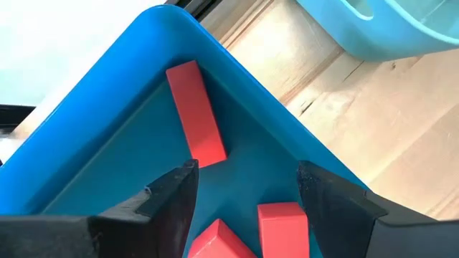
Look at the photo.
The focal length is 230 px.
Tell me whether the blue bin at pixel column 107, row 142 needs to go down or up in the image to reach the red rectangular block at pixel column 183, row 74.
Up.
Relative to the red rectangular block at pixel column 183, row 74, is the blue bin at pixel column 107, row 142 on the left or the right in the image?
Left.
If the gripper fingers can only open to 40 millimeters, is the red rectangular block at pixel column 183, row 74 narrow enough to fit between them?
Yes.
